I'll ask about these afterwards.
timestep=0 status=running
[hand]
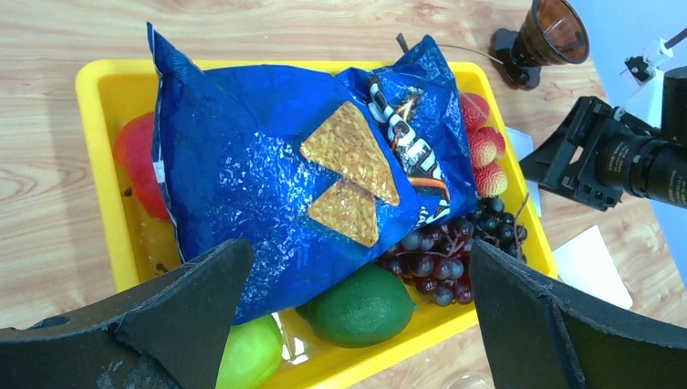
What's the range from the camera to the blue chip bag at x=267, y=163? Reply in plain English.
In this image, the depth of the blue chip bag at x=267, y=163 is roughly 0.218 meters.
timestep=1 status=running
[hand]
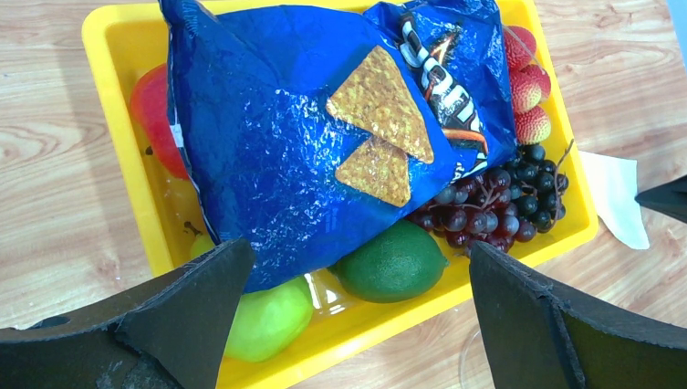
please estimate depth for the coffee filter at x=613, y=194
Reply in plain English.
From the lens, the coffee filter at x=613, y=194 is about 0.471 meters away.
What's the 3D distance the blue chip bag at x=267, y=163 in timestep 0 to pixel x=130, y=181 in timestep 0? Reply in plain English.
The 3D distance between the blue chip bag at x=267, y=163 in timestep 0 and pixel x=130, y=181 in timestep 0 comes to 0.097 meters.
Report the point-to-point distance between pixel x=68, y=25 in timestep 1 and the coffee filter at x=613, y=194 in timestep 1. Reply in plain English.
The 3D distance between pixel x=68, y=25 in timestep 1 and the coffee filter at x=613, y=194 in timestep 1 comes to 0.570 meters.
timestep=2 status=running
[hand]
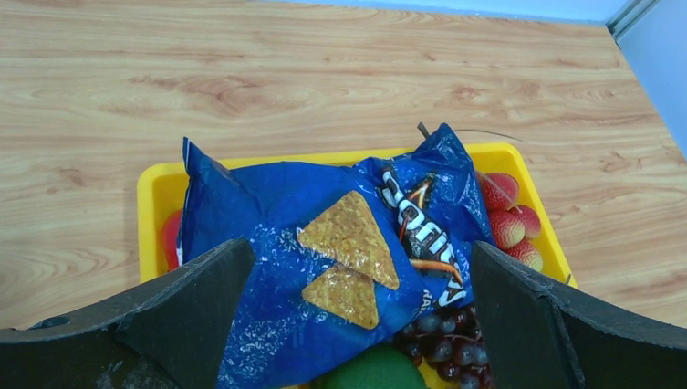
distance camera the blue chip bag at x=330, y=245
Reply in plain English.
The blue chip bag at x=330, y=245 has a depth from the camera of 0.259 meters.
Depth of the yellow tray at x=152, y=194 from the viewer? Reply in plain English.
Along the camera's viewing axis, the yellow tray at x=152, y=194 is 0.308 meters out.
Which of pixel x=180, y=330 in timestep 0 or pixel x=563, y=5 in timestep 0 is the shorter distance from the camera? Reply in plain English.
In the comparison between pixel x=180, y=330 in timestep 0 and pixel x=563, y=5 in timestep 0, the closer to the camera is pixel x=180, y=330 in timestep 0.
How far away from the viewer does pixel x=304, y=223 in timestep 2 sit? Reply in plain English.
The distance from the camera to pixel x=304, y=223 in timestep 2 is 0.260 meters.
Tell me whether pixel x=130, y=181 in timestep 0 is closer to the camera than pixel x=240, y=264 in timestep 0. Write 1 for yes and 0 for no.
0
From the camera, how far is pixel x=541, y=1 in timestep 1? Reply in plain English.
In camera coordinates, pixel x=541, y=1 in timestep 1 has a depth of 0.468 meters.
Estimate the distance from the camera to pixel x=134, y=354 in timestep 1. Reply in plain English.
The range from the camera to pixel x=134, y=354 in timestep 1 is 0.078 meters.
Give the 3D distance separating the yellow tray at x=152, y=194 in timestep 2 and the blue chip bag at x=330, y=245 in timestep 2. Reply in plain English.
The straight-line distance between the yellow tray at x=152, y=194 in timestep 2 and the blue chip bag at x=330, y=245 in timestep 2 is 0.150 meters.
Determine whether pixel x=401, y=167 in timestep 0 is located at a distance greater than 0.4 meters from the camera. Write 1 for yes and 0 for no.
0
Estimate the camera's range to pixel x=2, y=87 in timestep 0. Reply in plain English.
The depth of pixel x=2, y=87 in timestep 0 is 0.282 meters.
